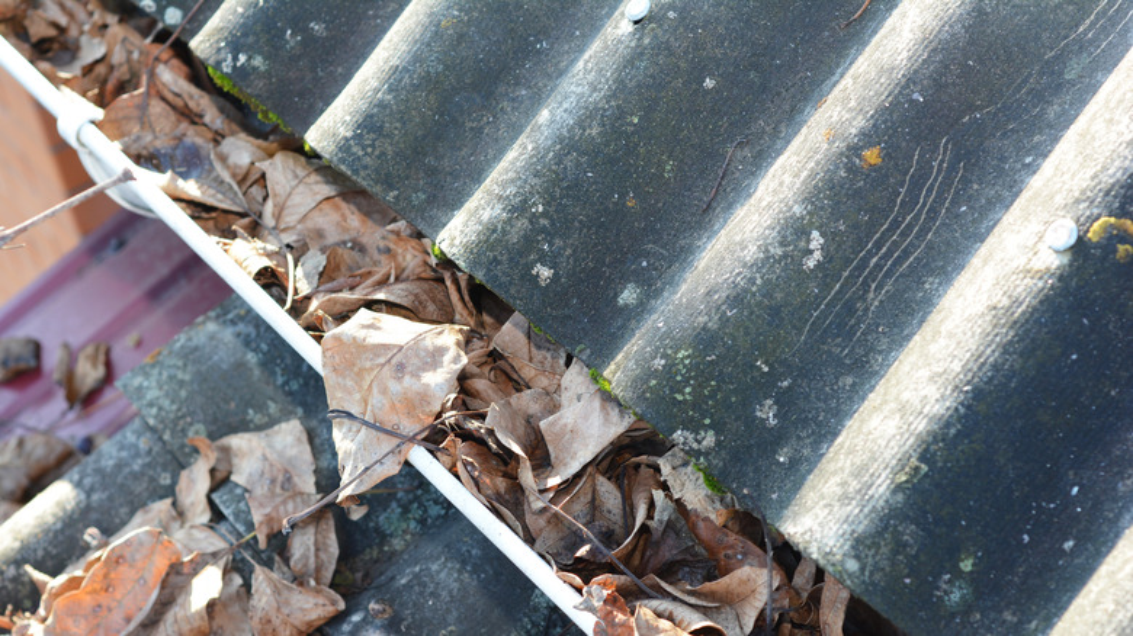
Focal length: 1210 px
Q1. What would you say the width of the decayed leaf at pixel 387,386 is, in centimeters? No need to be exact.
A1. 8 cm

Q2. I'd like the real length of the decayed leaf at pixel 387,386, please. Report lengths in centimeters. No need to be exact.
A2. 13 cm

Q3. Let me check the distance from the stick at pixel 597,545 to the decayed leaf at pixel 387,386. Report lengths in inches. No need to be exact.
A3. 7 in

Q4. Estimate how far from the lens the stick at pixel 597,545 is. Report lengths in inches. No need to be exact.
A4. 31 in

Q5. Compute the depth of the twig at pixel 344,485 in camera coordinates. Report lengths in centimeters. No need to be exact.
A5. 81 cm

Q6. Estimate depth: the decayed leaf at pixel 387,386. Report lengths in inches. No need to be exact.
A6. 32 in

